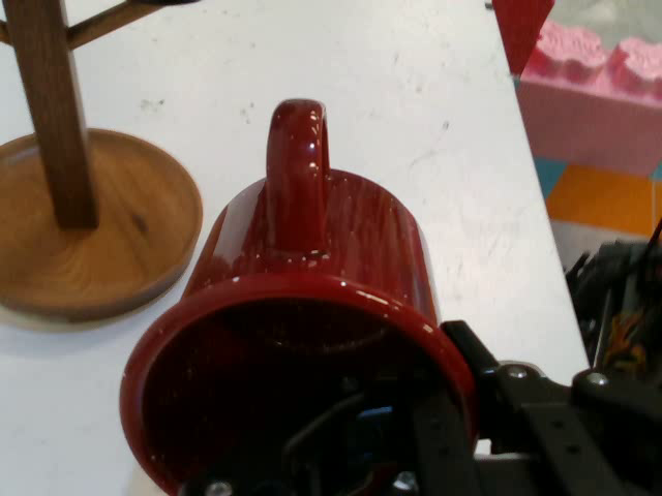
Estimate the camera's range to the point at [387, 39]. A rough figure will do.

595 mm.

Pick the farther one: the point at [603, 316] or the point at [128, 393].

The point at [603, 316].

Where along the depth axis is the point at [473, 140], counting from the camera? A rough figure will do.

520 mm.

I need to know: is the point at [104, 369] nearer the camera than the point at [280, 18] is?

Yes.

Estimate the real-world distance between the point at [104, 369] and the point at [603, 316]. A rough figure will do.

610 mm.

